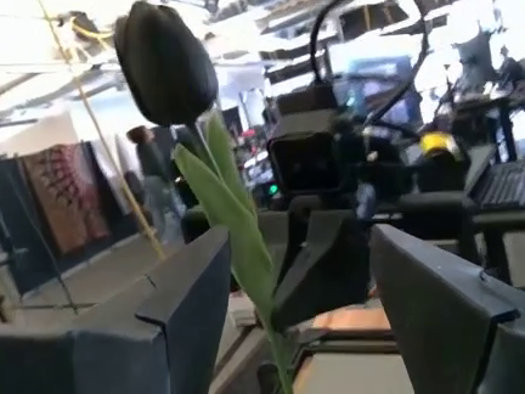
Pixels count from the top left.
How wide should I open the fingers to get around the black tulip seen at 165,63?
3.1 centimetres
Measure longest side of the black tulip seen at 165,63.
4.6 centimetres
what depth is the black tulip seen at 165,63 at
14.1 centimetres
